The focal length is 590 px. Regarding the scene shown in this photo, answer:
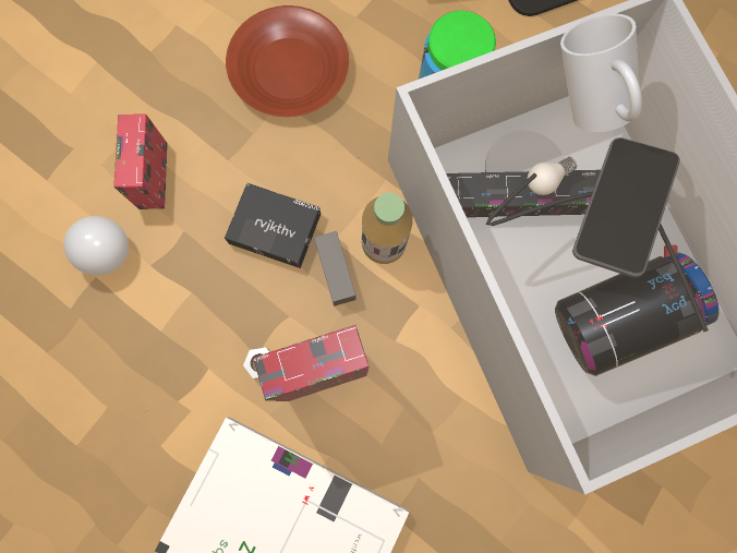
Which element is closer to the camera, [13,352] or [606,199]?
[606,199]

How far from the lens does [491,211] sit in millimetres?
686

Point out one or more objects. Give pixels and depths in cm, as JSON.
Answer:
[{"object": "jar", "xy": [635, 314], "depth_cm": 59.0}, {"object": "ball", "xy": [96, 245], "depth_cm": 63.6}, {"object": "mug", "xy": [602, 72], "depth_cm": 54.9}]

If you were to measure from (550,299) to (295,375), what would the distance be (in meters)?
0.339

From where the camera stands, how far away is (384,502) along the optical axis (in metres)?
0.624

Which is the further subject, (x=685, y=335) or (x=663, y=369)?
(x=663, y=369)

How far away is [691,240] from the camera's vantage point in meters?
0.699

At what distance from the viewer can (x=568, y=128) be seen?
739 millimetres

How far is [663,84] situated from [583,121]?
12.4 centimetres

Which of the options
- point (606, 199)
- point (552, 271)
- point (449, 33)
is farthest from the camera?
point (552, 271)

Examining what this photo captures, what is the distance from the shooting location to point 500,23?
77.2cm

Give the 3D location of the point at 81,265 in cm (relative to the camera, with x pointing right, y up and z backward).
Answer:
(-31.2, 1.2, -64.3)

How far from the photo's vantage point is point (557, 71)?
26.01 inches

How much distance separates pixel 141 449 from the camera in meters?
0.652

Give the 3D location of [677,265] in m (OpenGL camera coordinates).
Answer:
(0.307, 0.011, -0.585)

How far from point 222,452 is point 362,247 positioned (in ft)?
0.913

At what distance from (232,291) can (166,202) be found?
0.138 metres

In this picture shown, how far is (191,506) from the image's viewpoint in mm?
620
